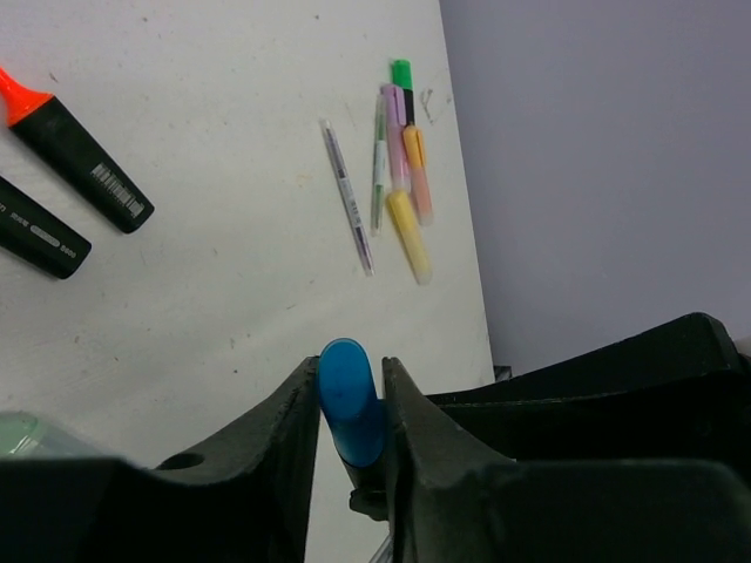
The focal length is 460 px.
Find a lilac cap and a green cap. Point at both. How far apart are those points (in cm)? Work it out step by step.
Lilac cap: at (392, 93), depth ≈ 48.5 cm
Green cap: at (400, 67), depth ≈ 50.4 cm
Difference in the image plane ≈ 3.8 cm
Depth difference = 50.4 - 48.5 = 1.9 cm
Straight-line distance = √(difference in the image plane² + depth difference²) = √(3.8² + 1.9²) = 4.2 cm
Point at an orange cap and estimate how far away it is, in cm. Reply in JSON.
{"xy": [21, 100], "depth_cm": 21.3}
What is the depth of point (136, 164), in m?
0.270
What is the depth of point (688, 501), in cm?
3.2
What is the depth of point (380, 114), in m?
0.486
